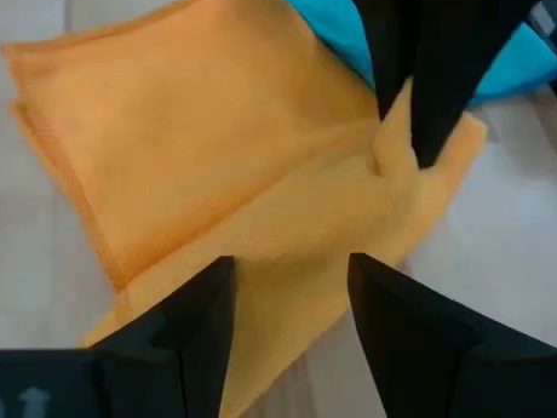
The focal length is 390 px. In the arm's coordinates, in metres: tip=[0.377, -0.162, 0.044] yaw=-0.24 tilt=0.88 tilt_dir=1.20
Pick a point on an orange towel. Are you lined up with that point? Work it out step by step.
Orange towel: pixel (213, 145)
Where the gripper would land if lowered vertically: (274, 294)
Gap right in the image ≈ -0.022 m
Gap up in the image ≈ 0.075 m
Image right, in the arm's axes = (cos(yaw), sin(yaw)) = (cos(-0.24), sin(-0.24)) = (0.971, -0.238)
Image up, in the arm's axes = (-sin(yaw), cos(yaw)) = (0.238, 0.971)
Move = gap right × image right + gap up × image up = -0.022 × (0.971, -0.238) + 0.075 × (0.238, 0.971) = (-0.004, 0.078) m
New position = tip + move = (0.377, -0.162) + (-0.004, 0.078) = (0.373, -0.084) m
Length of the move = √((-0.004)² + 0.078²) = 0.078 m
Lined up (within 0.02 m)? 0.078 ≥ 0.02, so no
